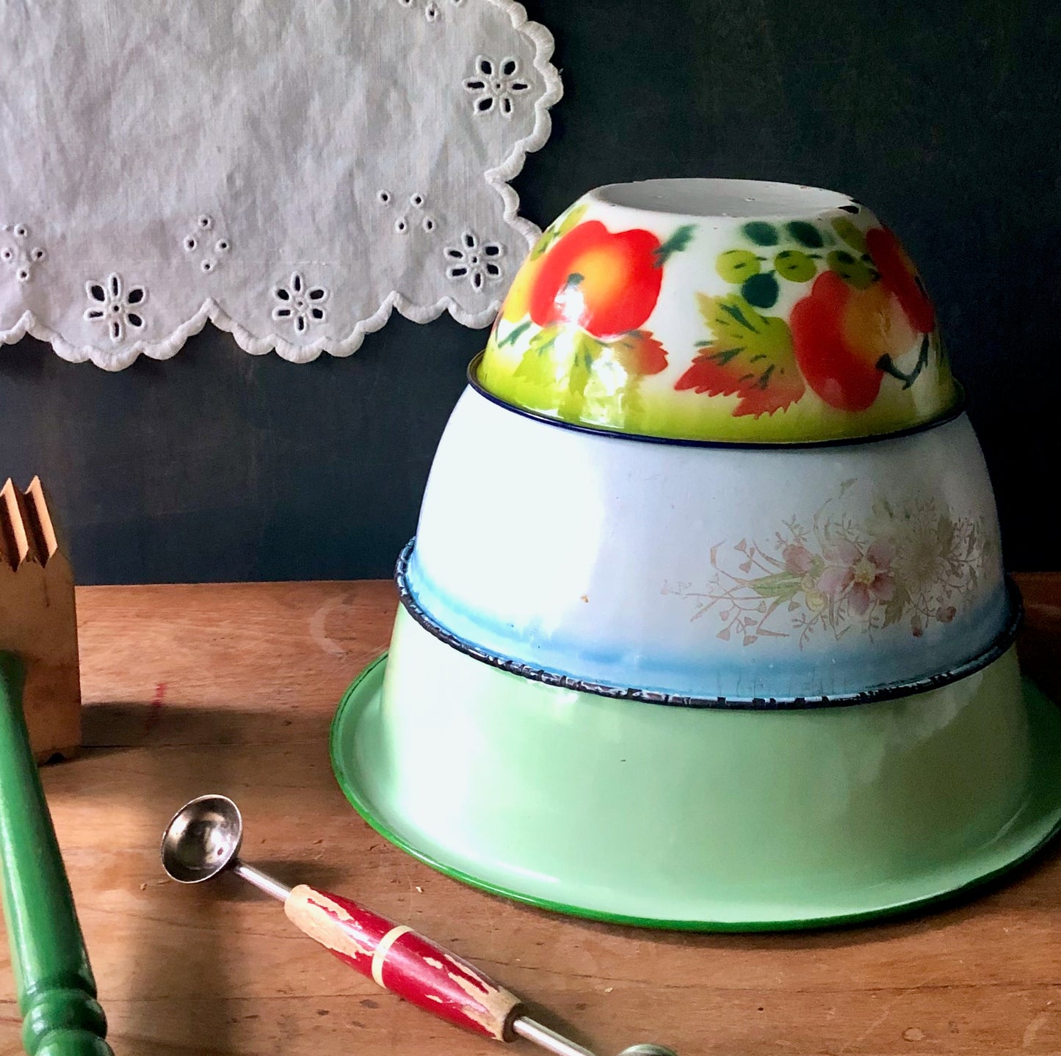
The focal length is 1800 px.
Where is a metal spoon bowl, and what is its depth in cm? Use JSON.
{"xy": [202, 839], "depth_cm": 57.5}
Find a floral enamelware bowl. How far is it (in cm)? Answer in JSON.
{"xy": [710, 558], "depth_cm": 52.7}
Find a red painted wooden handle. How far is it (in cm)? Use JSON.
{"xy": [404, 963], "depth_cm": 50.7}
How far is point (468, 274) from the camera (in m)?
0.739
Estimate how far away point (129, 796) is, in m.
0.607
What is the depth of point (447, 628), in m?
0.571
